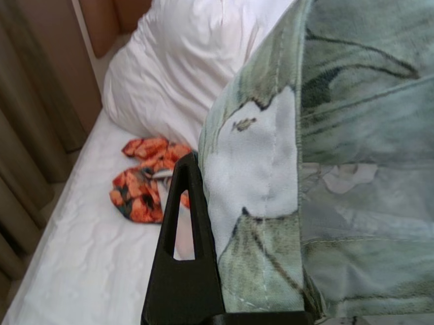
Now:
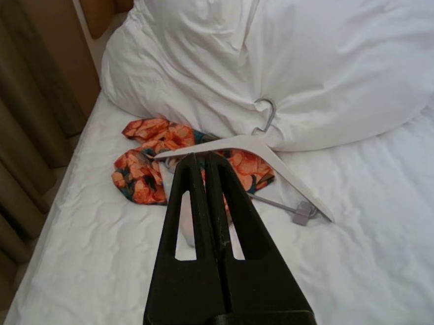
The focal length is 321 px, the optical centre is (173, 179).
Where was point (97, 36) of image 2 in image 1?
[100, 55]
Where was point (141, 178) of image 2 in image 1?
[139, 197]
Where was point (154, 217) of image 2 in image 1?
[150, 236]
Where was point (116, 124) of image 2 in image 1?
[115, 142]
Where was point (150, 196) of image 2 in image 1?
[148, 215]
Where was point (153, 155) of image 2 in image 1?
[152, 174]
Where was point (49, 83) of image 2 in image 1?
[51, 100]
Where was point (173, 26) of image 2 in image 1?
[174, 49]
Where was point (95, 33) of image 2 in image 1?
[99, 52]
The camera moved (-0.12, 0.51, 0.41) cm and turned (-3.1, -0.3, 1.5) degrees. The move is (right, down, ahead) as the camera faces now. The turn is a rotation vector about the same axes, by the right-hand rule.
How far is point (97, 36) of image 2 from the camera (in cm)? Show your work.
Match in image 1: (100, 55)
Lens distortion: small
Corrected for the turn = (100, 55) rotated by (3.1, 0.3, -1.5) degrees = (97, 37)
Shift in y = 37 − 36 = 1 px, too small to triangulate
Estimated depth ≈ 124.5 cm
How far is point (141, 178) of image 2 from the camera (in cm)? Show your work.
Match in image 1: (139, 197)
Lens distortion: small
Corrected for the turn = (139, 197) rotated by (3.1, 0.3, -1.5) degrees = (141, 180)
Shift in y = 180 − 178 = 2 px, too small to triangulate
Estimated depth ≈ 78.1 cm
